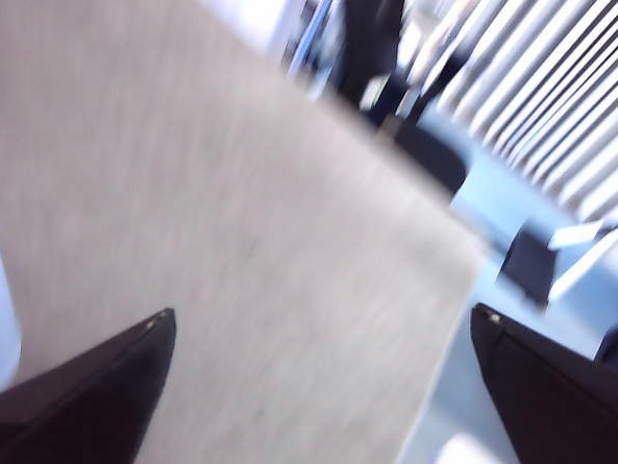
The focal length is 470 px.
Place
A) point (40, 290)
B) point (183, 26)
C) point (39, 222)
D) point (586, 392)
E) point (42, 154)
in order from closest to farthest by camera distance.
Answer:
point (586, 392) → point (40, 290) → point (39, 222) → point (42, 154) → point (183, 26)

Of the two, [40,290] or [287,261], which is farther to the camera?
[287,261]

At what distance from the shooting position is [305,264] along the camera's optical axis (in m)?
0.552

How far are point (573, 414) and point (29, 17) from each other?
722 millimetres

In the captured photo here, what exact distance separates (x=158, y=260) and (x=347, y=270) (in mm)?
224

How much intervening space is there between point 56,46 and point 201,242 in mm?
325

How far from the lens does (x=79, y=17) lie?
2.138 feet

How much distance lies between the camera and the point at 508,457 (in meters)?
0.518

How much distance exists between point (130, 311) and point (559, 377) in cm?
38.7

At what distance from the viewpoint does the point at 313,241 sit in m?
0.584

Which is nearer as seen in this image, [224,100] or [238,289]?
[238,289]

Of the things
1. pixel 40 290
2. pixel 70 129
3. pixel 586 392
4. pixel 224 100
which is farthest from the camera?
pixel 224 100

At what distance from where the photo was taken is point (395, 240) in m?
0.665

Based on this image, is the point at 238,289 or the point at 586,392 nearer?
the point at 586,392

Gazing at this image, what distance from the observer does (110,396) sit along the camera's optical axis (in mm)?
100

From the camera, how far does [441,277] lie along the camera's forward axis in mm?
658

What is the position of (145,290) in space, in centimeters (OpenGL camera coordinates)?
(-14.9, -5.3, -43.8)

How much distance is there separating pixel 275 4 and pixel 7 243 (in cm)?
105.2

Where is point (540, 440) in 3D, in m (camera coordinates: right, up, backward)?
(0.049, -0.044, -0.100)

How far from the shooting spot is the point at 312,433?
0.421 meters

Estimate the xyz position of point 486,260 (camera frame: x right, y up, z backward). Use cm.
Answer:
(28.3, -4.5, -74.9)

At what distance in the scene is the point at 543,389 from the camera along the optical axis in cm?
9.7

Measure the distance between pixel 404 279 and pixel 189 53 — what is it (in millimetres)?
464
